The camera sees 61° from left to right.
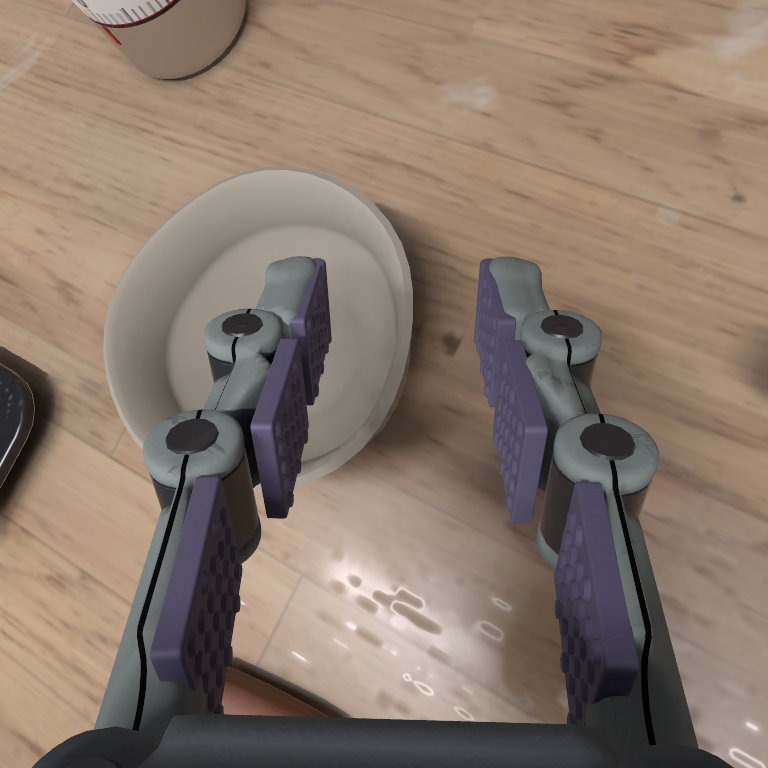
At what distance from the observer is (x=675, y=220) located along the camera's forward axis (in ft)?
0.711

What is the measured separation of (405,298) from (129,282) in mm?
95

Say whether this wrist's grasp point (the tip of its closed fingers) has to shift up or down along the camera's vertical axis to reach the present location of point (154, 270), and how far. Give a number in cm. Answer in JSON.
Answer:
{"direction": "up", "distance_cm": 2.9}

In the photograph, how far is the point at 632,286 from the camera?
0.708 ft

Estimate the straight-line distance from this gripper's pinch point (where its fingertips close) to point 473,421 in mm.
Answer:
88

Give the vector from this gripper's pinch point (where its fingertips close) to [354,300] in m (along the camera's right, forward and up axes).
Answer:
(-0.014, 0.090, 0.020)

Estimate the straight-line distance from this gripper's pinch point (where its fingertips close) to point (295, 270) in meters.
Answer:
0.028

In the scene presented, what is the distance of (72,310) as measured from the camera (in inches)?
10.82

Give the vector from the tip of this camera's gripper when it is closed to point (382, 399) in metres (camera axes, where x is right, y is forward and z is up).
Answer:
(-0.004, 0.041, -0.014)

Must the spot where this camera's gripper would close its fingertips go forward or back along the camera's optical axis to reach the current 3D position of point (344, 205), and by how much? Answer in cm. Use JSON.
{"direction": "forward", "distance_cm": 6.2}

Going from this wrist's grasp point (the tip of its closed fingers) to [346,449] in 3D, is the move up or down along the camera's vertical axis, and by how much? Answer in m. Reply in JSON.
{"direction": "down", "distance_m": 0.028}

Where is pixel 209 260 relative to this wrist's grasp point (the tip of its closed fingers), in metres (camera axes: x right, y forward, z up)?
(-0.066, 0.090, 0.035)

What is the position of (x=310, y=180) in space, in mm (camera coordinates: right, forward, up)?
(-23, 202, 64)

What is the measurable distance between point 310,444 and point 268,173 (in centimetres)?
8.9

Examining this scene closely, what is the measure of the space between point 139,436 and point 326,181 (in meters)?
0.098

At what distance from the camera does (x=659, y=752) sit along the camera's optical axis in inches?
2.39

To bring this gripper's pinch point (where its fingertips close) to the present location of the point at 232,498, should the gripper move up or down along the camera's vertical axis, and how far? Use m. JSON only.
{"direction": "down", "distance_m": 0.027}

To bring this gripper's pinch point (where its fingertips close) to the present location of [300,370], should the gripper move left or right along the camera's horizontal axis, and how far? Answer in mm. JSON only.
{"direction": "left", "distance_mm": 20}

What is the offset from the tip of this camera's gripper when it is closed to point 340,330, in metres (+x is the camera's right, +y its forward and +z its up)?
(-0.020, 0.095, 0.010)

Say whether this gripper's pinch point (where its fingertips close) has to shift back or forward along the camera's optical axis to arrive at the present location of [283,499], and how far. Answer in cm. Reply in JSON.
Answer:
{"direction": "back", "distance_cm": 2.9}
